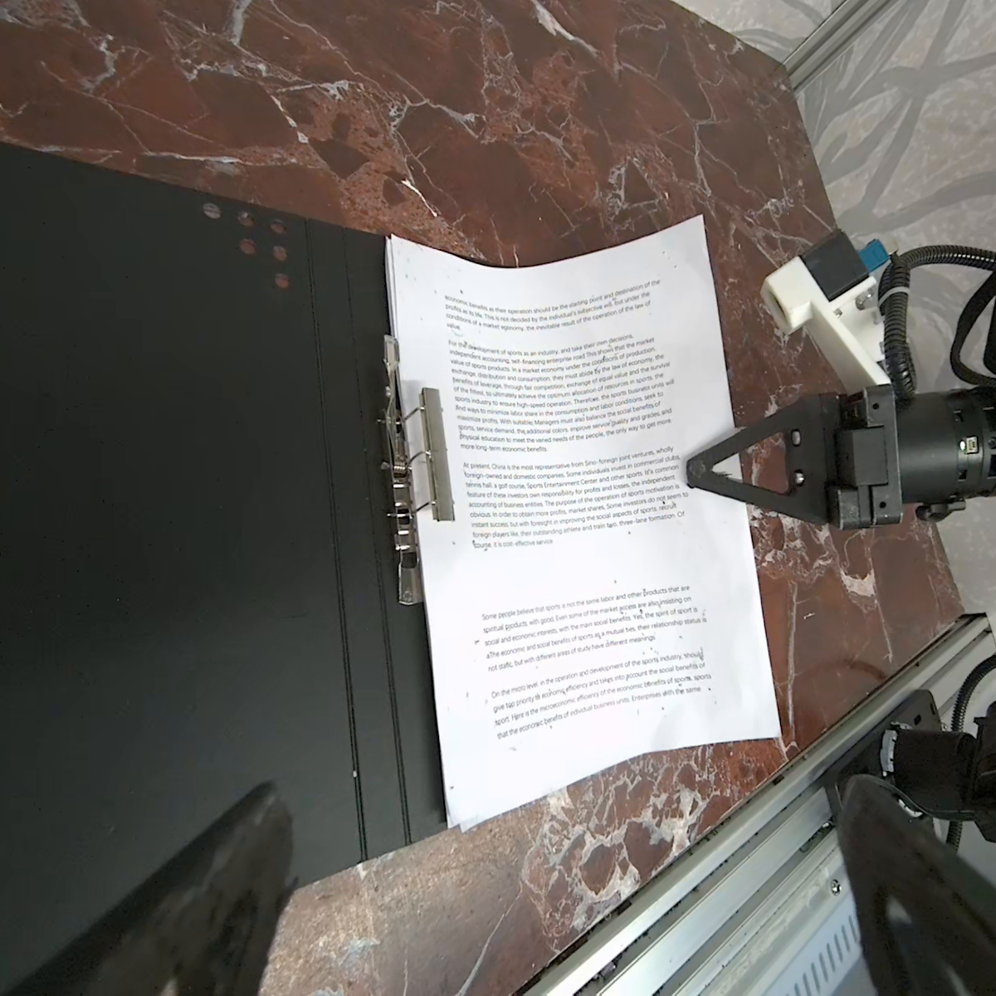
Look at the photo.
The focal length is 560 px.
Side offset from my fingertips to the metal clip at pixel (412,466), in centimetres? It's 7.7cm left.
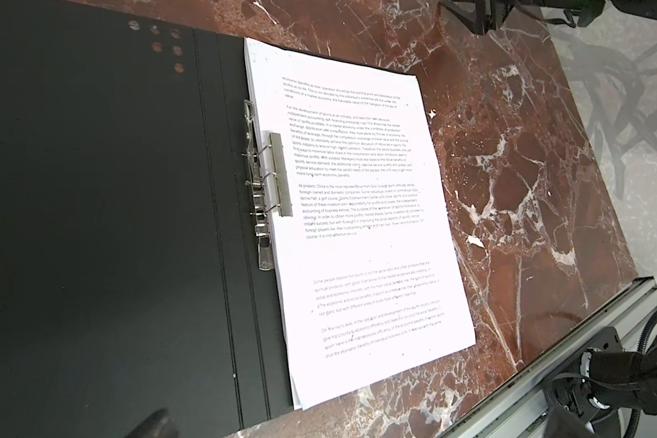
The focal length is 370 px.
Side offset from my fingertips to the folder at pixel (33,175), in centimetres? It's 20.5cm left.
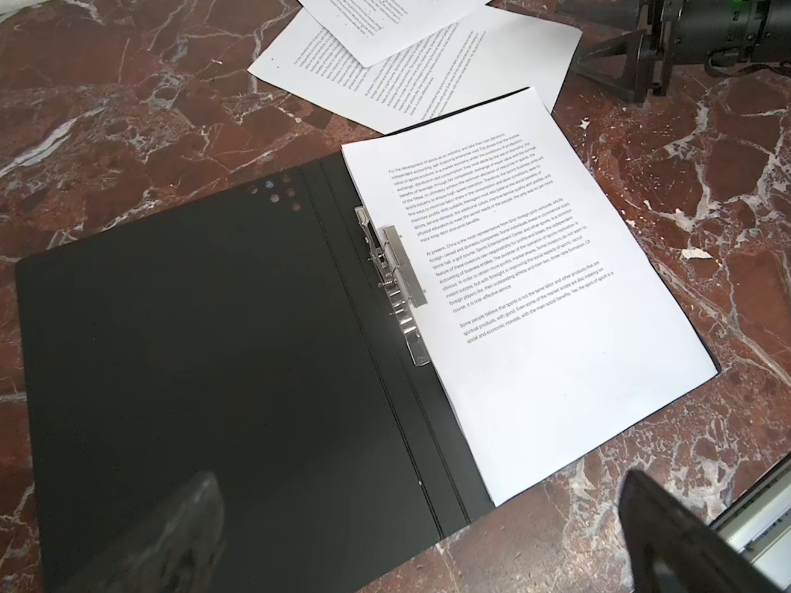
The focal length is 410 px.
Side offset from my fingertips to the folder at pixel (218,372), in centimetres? It's 14.6cm left.
